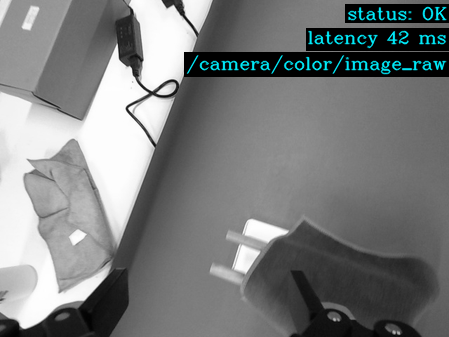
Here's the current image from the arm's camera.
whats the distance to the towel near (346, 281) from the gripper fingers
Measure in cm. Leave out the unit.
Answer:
21.9
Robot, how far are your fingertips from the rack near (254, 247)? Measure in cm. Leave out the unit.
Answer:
19.8
